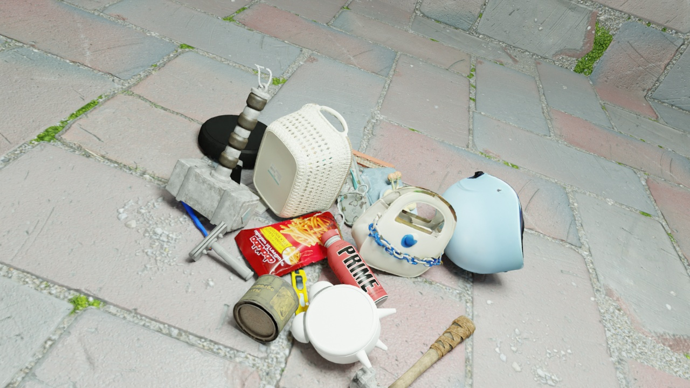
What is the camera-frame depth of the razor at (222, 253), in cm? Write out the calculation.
Edge pixels: (205, 237), (247, 280)
Physical size across the view ≈ 11.5 cm
Size in the image = sqrt((247 - 205)^2 + (280 - 237)^2) = 60 px
Focal length ≈ 490 px
Depth = focal length * physical size / size in the image = 490 * 11.5 / 60 = 93.9 cm
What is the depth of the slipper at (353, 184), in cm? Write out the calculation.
Edge pixels: (364, 159), (340, 229)
Physical size across the view ≈ 18.0 cm
Size in the image = sqrt((364 - 340)^2 + (229 - 159)^2) = 74 px
Depth = focal length * physical size / size in the image = 490 * 18.0 / 74 = 119.2 cm
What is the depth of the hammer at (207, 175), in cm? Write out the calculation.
Edge pixels: (271, 70), (170, 193)
Physical size across the view ≈ 32.1 cm
Size in the image = sqrt((271 - 170)^2 + (193 - 70)^2) = 159 px
Depth = focal length * physical size / size in the image = 490 * 32.1 / 159 = 98.9 cm
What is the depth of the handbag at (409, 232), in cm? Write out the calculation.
Edge pixels: (351, 229), (455, 229)
Physical size across the view ≈ 21.3 cm
Size in the image = 455 - 351 = 104 px
Depth = focal length * physical size / size in the image = 490 * 21.3 / 104 = 100.4 cm
